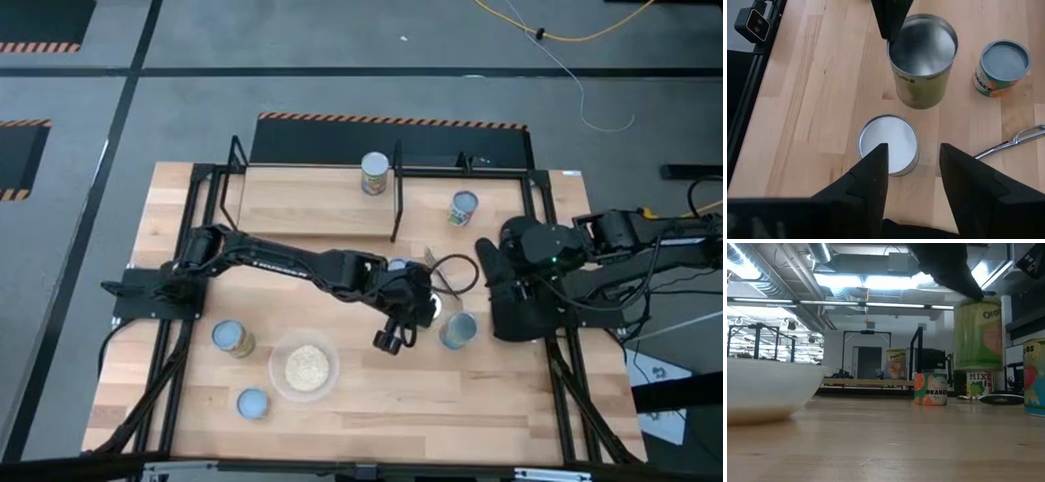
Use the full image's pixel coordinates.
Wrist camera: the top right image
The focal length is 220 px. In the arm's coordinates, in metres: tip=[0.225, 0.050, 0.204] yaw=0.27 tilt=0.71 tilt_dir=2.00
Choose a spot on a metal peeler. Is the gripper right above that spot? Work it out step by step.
Metal peeler: at (1015, 141)
Going straight down, the gripper lands at: (920, 182)
Offset right in the image ~ 0.135 m
Offset up in the image ~ 0.054 m
Image right, in the arm's axes = (cos(yaw), sin(yaw)) = (cos(0.27), sin(0.27)) = (0.964, 0.267)
Image up, in the arm's axes = (-sin(yaw), cos(yaw)) = (-0.267, 0.964)
Move = offset right * image right + offset up * image up = 0.135 * (0.964, 0.267) + 0.054 * (-0.267, 0.964) = (0.116, 0.088) m
Goal = tip + move = (0.225, 0.050) + (0.116, 0.088) = (0.341, 0.138) m
Distance to move = sqrt(0.116**2 + 0.088**2) = 0.146 m
Lined up (within 0.02 m)? 0.146 >= 0.02, so no
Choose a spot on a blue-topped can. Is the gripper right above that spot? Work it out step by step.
Blue-topped can: at (1003, 66)
Going straight down, the gripper lands at: (920, 182)
Offset right in the image ~ 0.120 m
Offset up in the image ~ 0.149 m
Image right, in the arm's axes = (cos(yaw), sin(yaw)) = (cos(0.27), sin(0.27)) = (0.964, 0.267)
Image up, in the arm's axes = (-sin(yaw), cos(yaw)) = (-0.267, 0.964)
Move = offset right * image right + offset up * image up = 0.120 * (0.964, 0.267) + 0.149 * (-0.267, 0.964) = (0.076, 0.176) m
Goal = tip + move = (0.225, 0.050) + (0.076, 0.176) = (0.301, 0.226) m
Distance to move = sqrt(0.076**2 + 0.176**2) = 0.192 m
Lined up (within 0.02 m)? 0.192 >= 0.02, so no
